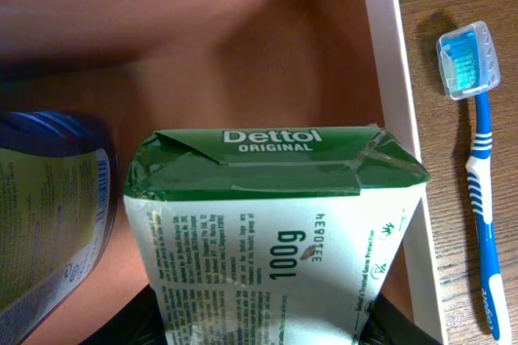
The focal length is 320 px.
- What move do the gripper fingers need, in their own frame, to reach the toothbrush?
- right by 4 inches, then up by 2 inches, then forward by 4 inches
